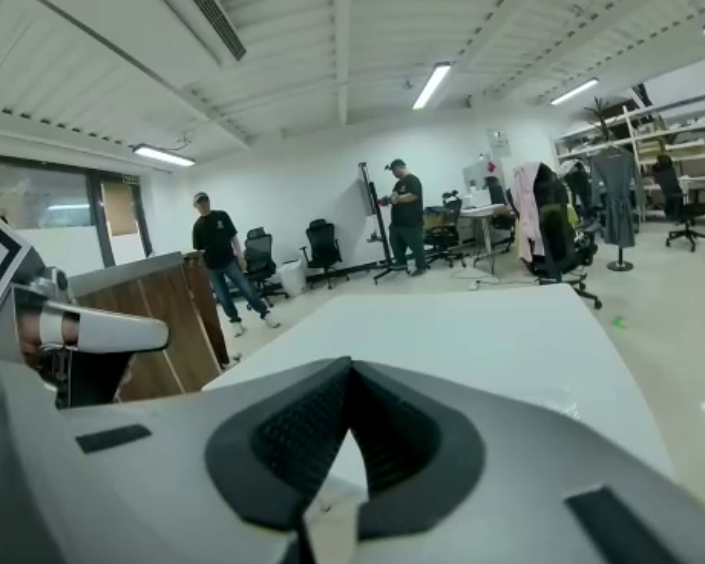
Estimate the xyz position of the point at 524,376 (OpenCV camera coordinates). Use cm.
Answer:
(29.1, 17.0, 33.9)

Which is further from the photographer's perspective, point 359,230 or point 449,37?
point 359,230

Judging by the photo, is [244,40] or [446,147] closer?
[244,40]

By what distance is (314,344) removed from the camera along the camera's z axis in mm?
627

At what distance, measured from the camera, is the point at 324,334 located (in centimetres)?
66.6

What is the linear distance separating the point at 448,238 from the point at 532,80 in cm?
336.7

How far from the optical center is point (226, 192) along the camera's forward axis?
3778 millimetres

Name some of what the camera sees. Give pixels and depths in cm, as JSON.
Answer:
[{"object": "person", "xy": [218, 255], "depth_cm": 239.4}, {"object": "white table", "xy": [512, 344], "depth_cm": 42.0}, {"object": "wooden cabinet", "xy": [170, 296], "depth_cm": 111.5}]

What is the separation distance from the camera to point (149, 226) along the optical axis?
3280 mm

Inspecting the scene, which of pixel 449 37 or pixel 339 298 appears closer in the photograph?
pixel 339 298

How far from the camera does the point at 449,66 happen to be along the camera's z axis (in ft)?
5.774

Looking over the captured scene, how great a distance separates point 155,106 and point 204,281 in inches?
92.63

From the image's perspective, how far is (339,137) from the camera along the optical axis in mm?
3570

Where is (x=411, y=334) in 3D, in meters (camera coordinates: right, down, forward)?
(0.145, 0.133, 0.567)

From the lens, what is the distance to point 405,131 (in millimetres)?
3517

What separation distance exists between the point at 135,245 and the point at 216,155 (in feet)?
7.337

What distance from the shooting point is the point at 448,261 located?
134.60 inches

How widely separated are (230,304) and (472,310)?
8.817ft
